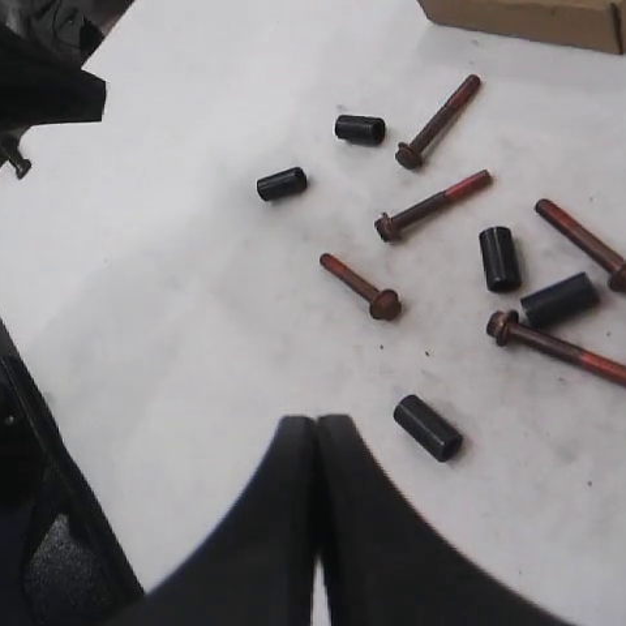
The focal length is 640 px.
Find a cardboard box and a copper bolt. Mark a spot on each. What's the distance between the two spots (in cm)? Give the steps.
Cardboard box: at (599, 25), depth ≈ 36.0 cm
Copper bolt: at (390, 227), depth ≈ 39.3 cm
Offset in the image plane ≈ 15.6 cm
Depth offset = 39.3 - 36.0 = 3.3 cm
Distance = √(offset in the image plane² + depth offset²) = √(15.6² + 3.3²) = 15.9 cm
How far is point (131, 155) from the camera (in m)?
0.613
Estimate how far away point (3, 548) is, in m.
0.472
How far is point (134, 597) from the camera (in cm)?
39.4
